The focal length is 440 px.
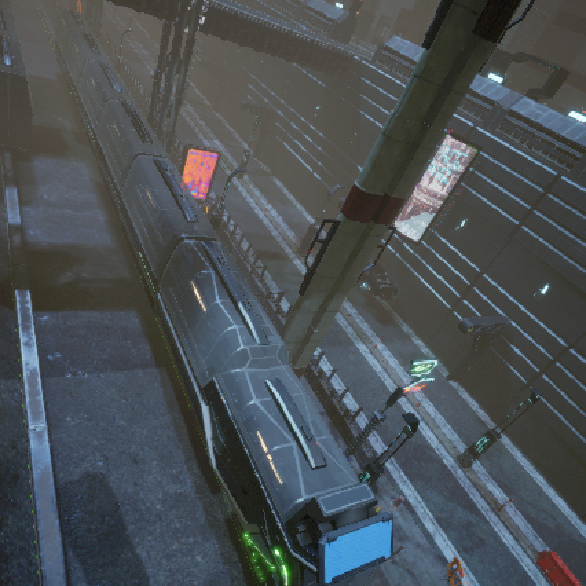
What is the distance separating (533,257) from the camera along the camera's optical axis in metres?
24.5

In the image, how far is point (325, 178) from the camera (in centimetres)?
3786

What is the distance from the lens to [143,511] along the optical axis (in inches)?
587

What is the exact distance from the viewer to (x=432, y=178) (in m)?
29.4

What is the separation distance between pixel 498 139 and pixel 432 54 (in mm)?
14708

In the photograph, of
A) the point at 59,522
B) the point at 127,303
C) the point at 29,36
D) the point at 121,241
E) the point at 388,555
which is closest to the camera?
the point at 388,555

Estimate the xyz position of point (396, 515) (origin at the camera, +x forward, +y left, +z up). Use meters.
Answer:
(17.90, -4.22, -9.19)

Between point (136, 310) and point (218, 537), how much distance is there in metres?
12.5

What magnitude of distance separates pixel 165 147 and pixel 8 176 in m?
10.9

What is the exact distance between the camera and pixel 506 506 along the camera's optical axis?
2079 cm

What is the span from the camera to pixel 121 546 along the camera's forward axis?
13693 mm

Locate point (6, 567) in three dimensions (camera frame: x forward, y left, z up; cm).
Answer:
(1160, 839, -804)

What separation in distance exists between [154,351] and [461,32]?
17244 mm

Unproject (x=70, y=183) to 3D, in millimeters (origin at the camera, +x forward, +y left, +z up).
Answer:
(30648, 15860, 7689)

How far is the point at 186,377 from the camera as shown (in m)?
17.6

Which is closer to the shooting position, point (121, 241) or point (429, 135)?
point (429, 135)

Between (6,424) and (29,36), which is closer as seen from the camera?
(6,424)

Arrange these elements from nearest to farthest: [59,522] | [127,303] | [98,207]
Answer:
1. [59,522]
2. [127,303]
3. [98,207]

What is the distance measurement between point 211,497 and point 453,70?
1677 centimetres

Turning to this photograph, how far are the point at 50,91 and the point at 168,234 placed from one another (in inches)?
1248

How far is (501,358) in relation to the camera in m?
25.5

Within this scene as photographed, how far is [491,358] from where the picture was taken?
2587cm

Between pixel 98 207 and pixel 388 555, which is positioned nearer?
pixel 388 555
